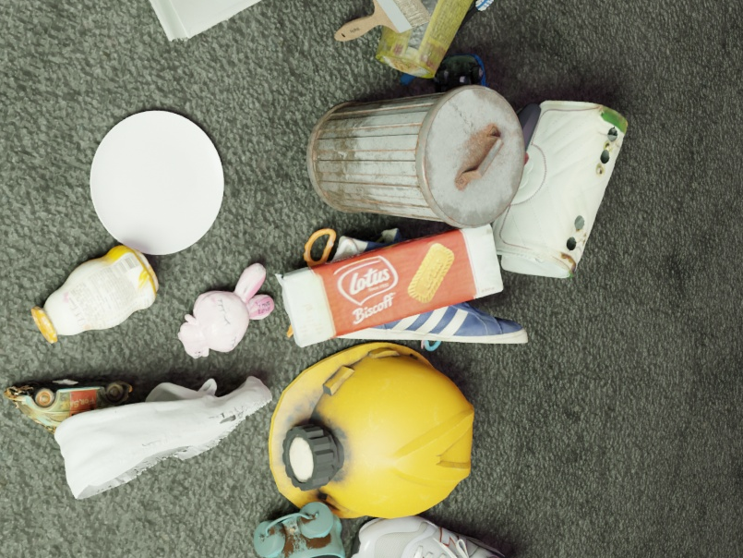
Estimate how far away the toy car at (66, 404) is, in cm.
76.5
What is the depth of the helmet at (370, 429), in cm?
93.7
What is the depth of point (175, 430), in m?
0.748
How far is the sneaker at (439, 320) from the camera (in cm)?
94.0
